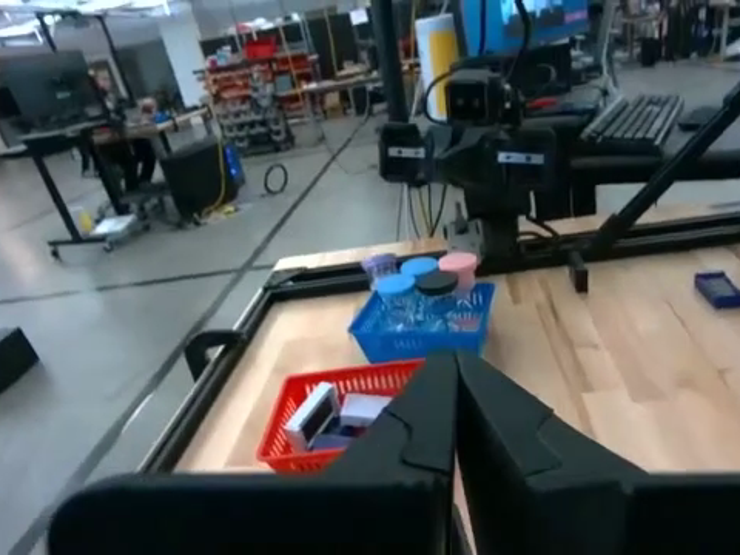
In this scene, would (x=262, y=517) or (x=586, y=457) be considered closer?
(x=262, y=517)

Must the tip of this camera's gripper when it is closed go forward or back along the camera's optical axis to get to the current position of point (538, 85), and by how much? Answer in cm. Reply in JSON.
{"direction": "forward", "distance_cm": 96.9}

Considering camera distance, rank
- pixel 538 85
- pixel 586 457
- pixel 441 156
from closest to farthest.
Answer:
pixel 586 457
pixel 441 156
pixel 538 85

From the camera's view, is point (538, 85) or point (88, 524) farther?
point (538, 85)

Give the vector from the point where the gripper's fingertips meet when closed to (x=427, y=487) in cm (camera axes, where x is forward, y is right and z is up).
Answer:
(-7.3, -1.4, 0.5)

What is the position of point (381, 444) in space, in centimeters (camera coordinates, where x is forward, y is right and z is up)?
(6.4, 0.2, -2.1)

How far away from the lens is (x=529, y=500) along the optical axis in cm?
5.7

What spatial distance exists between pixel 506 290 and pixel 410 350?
226mm

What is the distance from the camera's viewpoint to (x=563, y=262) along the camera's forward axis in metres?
0.72

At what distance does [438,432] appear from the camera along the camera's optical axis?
6.7cm

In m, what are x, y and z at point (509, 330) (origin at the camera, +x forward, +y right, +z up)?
(0.636, 0.181, -0.069)

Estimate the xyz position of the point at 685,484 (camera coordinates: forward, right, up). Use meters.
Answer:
(0.033, 0.022, -0.014)

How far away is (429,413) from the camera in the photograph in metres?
0.07

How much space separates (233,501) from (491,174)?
54.8 centimetres

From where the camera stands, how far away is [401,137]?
1.856 feet

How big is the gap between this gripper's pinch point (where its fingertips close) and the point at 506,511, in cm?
4.4

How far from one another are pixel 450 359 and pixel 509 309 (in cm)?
59.4

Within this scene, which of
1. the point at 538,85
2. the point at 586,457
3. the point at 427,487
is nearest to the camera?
the point at 427,487

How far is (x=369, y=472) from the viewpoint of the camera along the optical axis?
5.7 cm

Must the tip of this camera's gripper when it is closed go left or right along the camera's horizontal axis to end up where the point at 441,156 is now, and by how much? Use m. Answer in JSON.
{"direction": "right", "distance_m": 0.063}

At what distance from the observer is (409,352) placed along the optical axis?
56.0 cm

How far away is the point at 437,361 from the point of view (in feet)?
0.32

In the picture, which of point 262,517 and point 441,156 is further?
point 441,156

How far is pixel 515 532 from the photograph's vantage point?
6.2cm

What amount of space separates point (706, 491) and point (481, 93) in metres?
0.55

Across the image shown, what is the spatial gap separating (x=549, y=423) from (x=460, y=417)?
1.8cm
